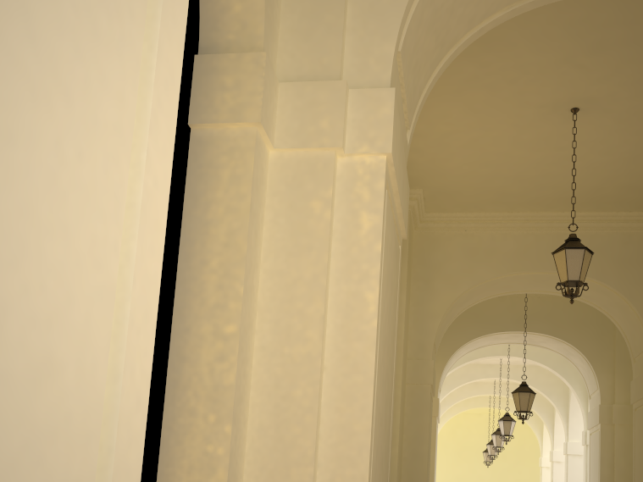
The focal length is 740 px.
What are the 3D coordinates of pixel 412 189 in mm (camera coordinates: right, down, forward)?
(1493, -814, 12502)

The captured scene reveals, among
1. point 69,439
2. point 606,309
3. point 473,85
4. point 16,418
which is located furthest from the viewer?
point 606,309

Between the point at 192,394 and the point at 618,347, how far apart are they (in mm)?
14541

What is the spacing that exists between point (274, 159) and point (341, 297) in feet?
3.11

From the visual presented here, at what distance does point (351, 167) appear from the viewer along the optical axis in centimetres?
469

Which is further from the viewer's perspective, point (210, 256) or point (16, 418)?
point (210, 256)

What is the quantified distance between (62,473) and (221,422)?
120 inches

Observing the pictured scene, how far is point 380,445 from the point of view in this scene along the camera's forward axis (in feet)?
15.2

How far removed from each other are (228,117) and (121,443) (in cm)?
352

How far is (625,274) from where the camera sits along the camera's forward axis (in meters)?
12.6

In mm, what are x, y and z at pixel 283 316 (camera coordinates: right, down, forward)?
(-223, 436, 4331)

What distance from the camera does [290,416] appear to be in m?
4.12

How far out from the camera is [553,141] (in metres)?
10.7

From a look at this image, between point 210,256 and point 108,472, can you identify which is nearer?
point 108,472

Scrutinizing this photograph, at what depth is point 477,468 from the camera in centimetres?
3682

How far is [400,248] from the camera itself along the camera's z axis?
19.1 feet

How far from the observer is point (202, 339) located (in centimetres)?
405

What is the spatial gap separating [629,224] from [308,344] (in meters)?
10.0

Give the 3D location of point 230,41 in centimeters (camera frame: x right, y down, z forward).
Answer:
(-53, -114, 465)

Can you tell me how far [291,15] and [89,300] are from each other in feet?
14.0

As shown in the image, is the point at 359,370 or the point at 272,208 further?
the point at 272,208

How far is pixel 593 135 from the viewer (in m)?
10.5

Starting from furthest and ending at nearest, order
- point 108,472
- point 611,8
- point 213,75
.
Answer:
point 611,8
point 213,75
point 108,472
